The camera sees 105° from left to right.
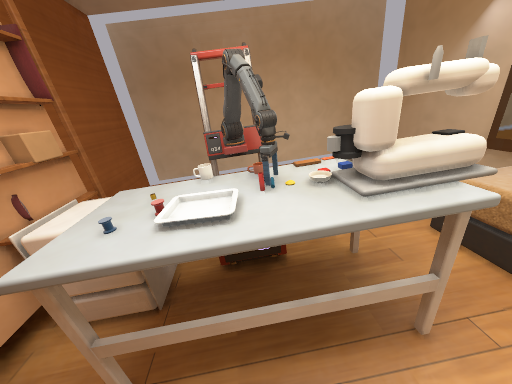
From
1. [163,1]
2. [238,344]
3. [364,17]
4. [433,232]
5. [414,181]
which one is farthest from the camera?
[364,17]

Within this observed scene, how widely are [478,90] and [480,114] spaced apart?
2.539m

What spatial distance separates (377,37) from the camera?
3521 mm

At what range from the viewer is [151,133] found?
145.92 inches

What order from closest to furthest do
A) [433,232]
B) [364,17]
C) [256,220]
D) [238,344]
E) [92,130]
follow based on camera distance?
[256,220] → [238,344] → [433,232] → [92,130] → [364,17]

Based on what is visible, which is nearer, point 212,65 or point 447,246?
point 447,246

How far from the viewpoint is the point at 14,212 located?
1.165 m

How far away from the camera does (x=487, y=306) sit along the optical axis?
1.053 meters

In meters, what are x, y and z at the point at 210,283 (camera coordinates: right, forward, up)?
(-0.333, 1.438, -0.669)

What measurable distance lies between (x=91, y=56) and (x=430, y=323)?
4208mm

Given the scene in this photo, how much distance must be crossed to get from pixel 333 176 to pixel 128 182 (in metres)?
3.066

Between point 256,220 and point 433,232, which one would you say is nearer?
point 256,220

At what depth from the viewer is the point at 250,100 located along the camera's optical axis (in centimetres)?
87.0

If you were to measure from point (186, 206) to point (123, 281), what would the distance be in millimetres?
731

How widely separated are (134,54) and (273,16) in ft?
7.770

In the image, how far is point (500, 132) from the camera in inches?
83.63

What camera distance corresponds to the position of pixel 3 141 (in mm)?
1158

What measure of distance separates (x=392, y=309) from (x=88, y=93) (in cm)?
365.8

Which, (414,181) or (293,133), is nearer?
(414,181)

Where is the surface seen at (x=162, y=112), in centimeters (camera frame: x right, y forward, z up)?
(-170.9, 359.3, 145.3)

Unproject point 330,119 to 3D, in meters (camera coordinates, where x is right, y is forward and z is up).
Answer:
(1.508, 3.979, 1.468)

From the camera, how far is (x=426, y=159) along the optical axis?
0.727m

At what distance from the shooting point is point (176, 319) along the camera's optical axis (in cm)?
121.5
